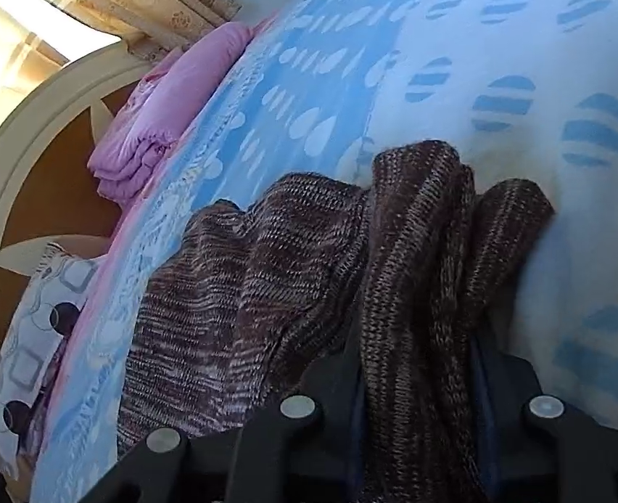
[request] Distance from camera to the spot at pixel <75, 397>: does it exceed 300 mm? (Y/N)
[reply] Y
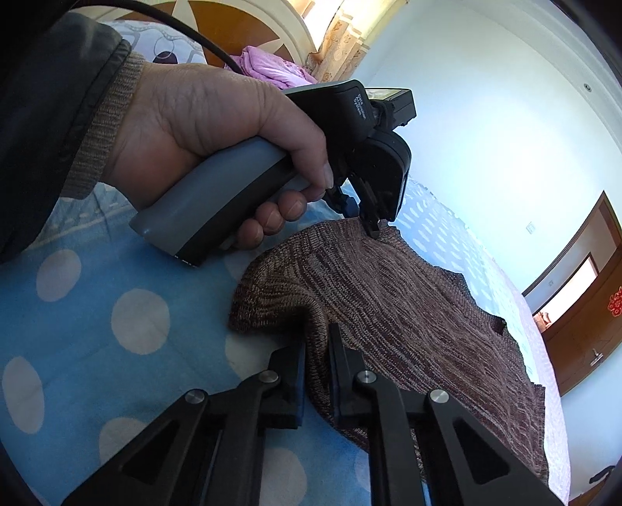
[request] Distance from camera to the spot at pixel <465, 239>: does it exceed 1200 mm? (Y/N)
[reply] N
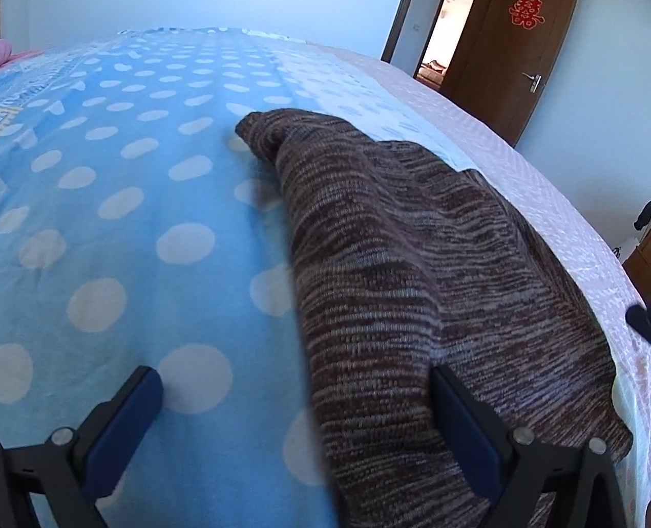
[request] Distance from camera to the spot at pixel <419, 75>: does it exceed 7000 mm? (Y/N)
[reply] N
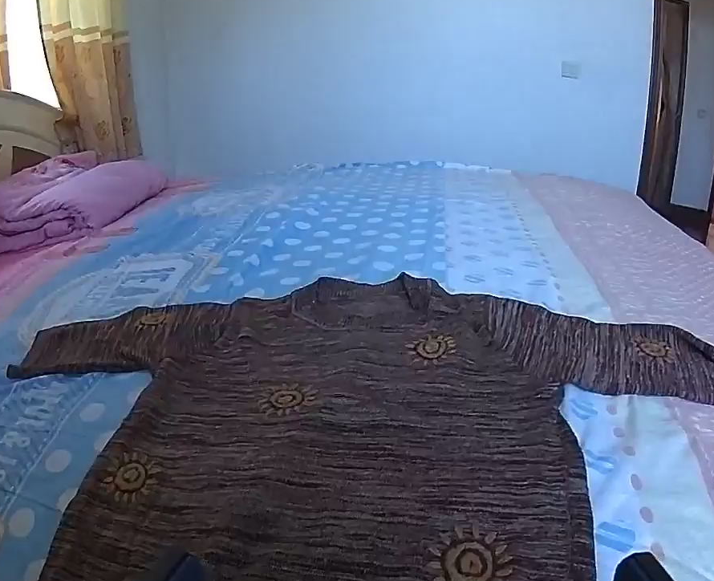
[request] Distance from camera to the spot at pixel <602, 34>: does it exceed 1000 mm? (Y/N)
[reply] Y
